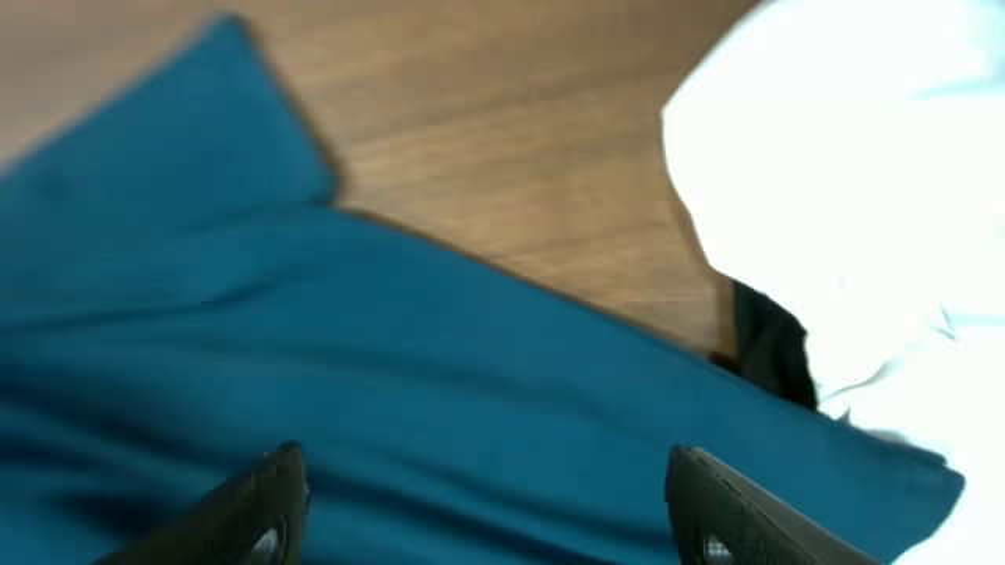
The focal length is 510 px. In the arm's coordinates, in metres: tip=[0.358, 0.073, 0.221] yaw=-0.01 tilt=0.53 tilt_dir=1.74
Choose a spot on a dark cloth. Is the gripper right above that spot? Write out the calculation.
Dark cloth: at (231, 320)
Going straight down, the gripper lands at: (536, 369)
Offset right in the image ≈ -0.211 m
Offset up in the image ≈ 0.029 m
Image right, in the arm's axes = (cos(yaw), sin(yaw)) = (cos(-0.01), sin(-0.01)) = (1.000, -0.010)
Image up, in the arm's axes = (-sin(yaw), cos(yaw)) = (0.010, 1.000)
Move = offset right × image right + offset up × image up = -0.211 × (1.000, -0.010) + 0.029 × (0.010, 1.000) = (-0.211, 0.031) m
New position = tip + move = (0.358, 0.073) + (-0.211, 0.031) = (0.147, 0.104) m
Length of the move = √((-0.211)² + 0.031²) = 0.213 m
Lined up (within 0.02 m)? 0.213 ≥ 0.02, so no
